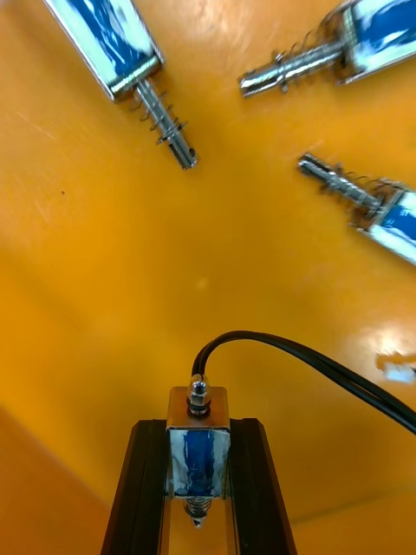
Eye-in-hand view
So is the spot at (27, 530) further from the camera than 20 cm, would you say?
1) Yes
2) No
2
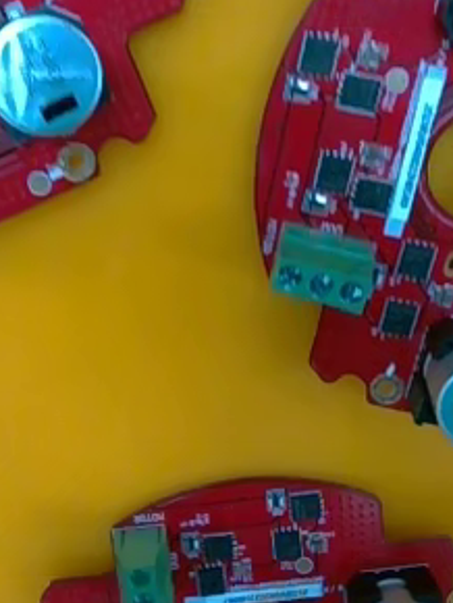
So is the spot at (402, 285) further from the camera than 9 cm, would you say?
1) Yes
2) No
1
